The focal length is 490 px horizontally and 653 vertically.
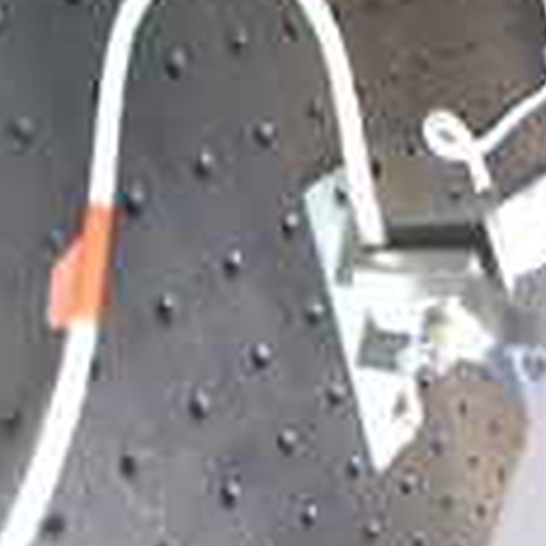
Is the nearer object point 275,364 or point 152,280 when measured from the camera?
point 152,280

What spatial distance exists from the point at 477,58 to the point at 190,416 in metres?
0.210

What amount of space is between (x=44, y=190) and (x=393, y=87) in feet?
0.475

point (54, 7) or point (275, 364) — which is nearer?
point (54, 7)

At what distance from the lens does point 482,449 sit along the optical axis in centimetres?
23.9

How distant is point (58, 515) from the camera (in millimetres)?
121

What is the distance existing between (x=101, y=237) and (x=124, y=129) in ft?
0.088

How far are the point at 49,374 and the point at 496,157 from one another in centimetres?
23.9

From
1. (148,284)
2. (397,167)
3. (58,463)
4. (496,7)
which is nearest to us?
(58,463)

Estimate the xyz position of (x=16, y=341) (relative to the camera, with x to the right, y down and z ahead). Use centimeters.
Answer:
(-6.6, 1.3, 11.5)

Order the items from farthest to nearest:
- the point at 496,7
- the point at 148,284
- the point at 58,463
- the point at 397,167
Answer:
the point at 496,7
the point at 397,167
the point at 148,284
the point at 58,463

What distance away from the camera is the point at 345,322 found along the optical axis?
179 millimetres

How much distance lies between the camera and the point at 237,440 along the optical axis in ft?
0.501

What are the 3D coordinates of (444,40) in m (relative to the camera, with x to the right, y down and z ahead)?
(0.086, -0.088, 0.228)

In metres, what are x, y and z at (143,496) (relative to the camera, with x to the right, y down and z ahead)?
(-0.037, 0.048, 0.134)

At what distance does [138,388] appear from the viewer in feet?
0.440

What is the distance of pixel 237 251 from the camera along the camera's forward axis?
154mm

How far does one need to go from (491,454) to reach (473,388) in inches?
1.45

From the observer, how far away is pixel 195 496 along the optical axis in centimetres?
14.3

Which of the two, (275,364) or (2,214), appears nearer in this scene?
(2,214)

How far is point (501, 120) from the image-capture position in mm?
260

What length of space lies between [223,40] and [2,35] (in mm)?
69

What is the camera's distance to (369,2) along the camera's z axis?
20.0 cm
